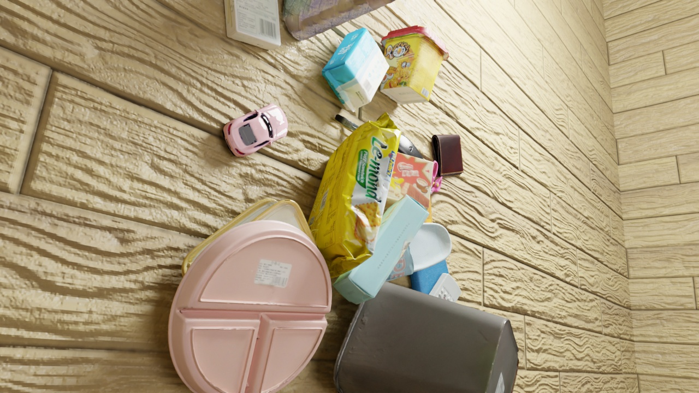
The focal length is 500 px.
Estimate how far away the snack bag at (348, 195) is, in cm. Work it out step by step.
Endpoints: (382, 114), (336, 277)
Real size ~ 25.7 cm
Apparent size = sqrt((382 - 336)**2 + (277 - 114)**2) = 169 px
Depth = focal length * real size / apparent size = 500 * 25.7 / 169 = 76.0 cm
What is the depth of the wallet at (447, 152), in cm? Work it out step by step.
Endpoints: (446, 134), (446, 175)
Real size ~ 9.5 cm
Apparent size = 175 - 134 = 41 px
Depth = focal length * real size / apparent size = 500 * 9.5 / 41 = 115.9 cm
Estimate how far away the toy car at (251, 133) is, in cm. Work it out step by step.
Endpoints: (226, 143), (286, 117)
Real size ~ 9.4 cm
Apparent size = sqrt((286 - 226)**2 + (143 - 117)**2) = 65 px
Depth = focal length * real size / apparent size = 500 * 9.4 / 65 = 72.3 cm
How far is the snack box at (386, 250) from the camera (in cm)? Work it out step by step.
Endpoints: (417, 201), (346, 299)
Real size ~ 18.6 cm
Apparent size = sqrt((417 - 346)**2 + (299 - 201)**2) = 121 px
Depth = focal length * real size / apparent size = 500 * 18.6 / 121 = 76.9 cm
